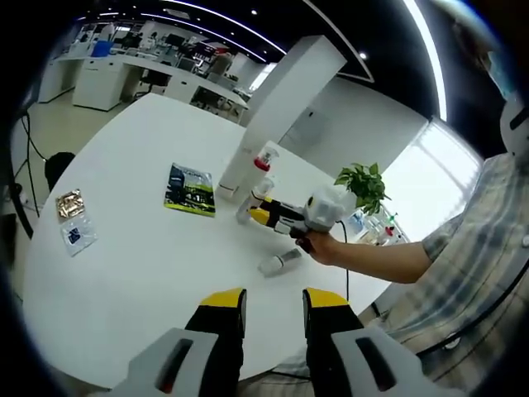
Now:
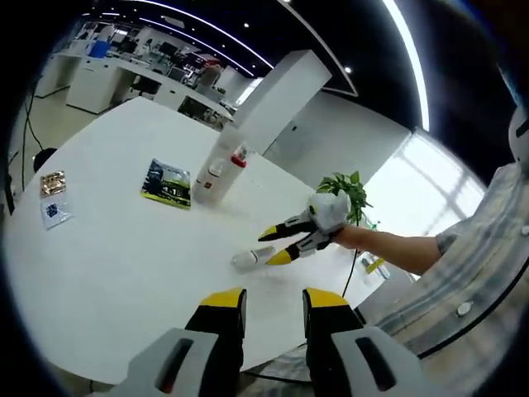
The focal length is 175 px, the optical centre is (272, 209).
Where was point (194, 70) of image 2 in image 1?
[204, 59]
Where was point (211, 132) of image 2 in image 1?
[228, 125]
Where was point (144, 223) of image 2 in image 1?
[171, 237]
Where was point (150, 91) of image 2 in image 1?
[160, 83]
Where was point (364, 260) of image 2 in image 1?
hidden
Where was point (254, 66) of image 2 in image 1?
[265, 52]
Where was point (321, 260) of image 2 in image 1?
hidden
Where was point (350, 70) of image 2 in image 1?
[365, 56]
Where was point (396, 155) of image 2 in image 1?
[413, 143]
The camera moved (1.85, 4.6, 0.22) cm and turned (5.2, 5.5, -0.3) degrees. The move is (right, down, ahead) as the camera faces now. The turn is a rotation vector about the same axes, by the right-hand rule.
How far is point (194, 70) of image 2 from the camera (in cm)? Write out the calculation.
Same point in image 1: (204, 59)
Lens distortion: too large to triangulate
Depth ≈ 318.6 cm
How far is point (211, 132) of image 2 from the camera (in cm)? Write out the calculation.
Same point in image 1: (228, 125)
Lens distortion: too large to triangulate
Depth ≈ 90.3 cm
